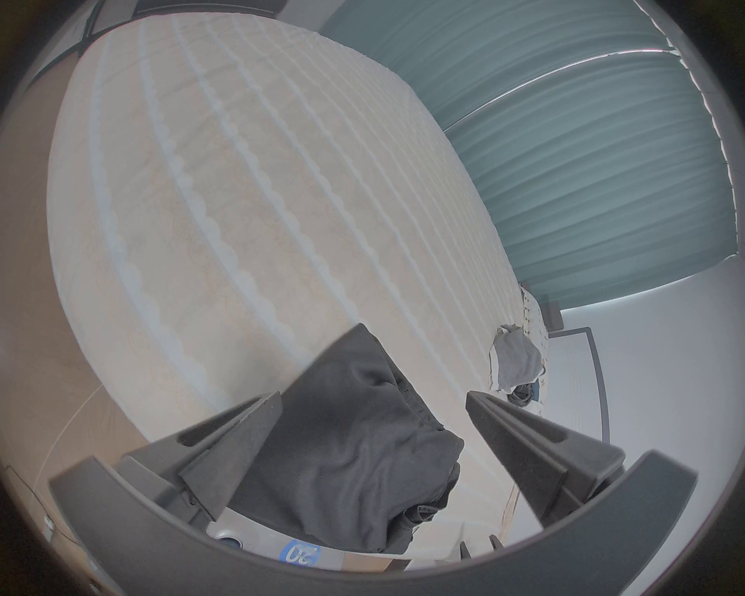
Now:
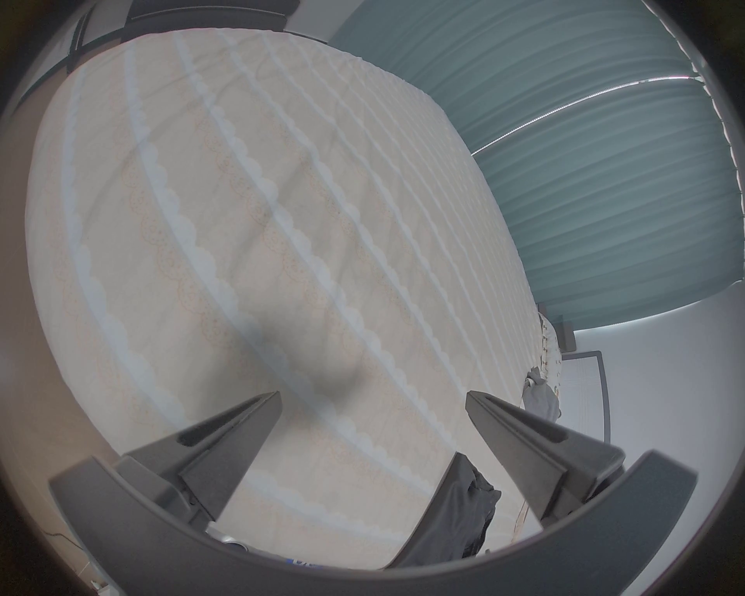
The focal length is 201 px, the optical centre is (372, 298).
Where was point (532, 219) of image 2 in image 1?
[509, 191]
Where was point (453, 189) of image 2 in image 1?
[393, 118]
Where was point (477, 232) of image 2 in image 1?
[422, 156]
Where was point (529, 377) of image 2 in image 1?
[502, 327]
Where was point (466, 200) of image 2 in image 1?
[413, 133]
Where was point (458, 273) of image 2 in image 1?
[377, 157]
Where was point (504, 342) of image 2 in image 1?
[456, 259]
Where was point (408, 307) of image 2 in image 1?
[292, 138]
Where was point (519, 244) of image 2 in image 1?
[497, 218]
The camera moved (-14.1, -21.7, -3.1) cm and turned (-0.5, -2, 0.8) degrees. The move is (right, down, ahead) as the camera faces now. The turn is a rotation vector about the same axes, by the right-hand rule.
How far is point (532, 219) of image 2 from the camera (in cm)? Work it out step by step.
Same point in image 1: (509, 191)
Lens distortion: too large to triangulate
Estimated depth: about 114.7 cm
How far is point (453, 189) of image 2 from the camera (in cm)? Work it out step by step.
Same point in image 1: (393, 118)
Lens distortion: too large to triangulate
Estimated depth: about 46.0 cm
